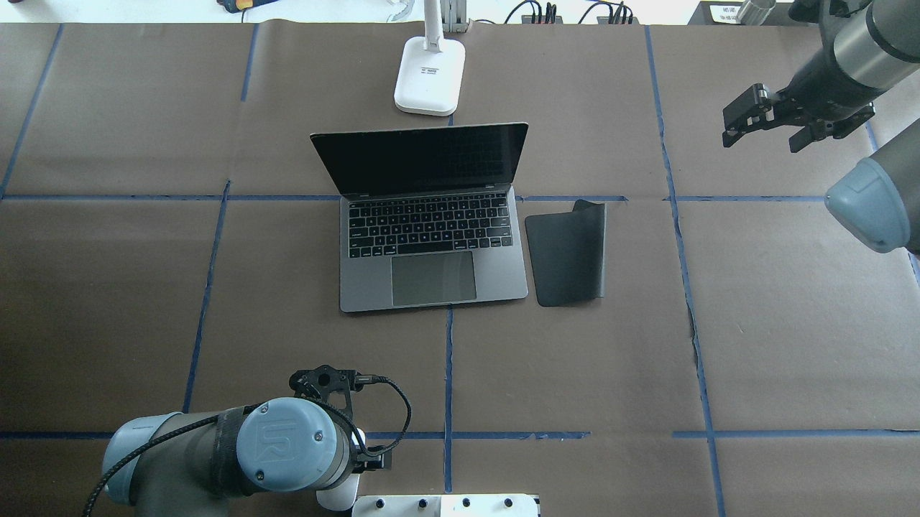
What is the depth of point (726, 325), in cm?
82.2
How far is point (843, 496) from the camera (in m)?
0.735
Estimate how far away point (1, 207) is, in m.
0.878
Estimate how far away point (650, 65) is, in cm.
100.9
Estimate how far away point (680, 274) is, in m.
0.852
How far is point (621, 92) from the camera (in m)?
0.983
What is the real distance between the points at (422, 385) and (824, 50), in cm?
65.5
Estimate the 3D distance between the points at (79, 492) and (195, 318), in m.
0.282
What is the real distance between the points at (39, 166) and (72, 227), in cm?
14.8
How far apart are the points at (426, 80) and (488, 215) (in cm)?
30.3
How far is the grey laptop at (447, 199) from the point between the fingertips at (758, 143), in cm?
47.6
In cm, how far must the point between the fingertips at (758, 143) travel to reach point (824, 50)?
16.3
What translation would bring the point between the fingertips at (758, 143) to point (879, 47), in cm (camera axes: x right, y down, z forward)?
-1.6, -3.9, -21.0
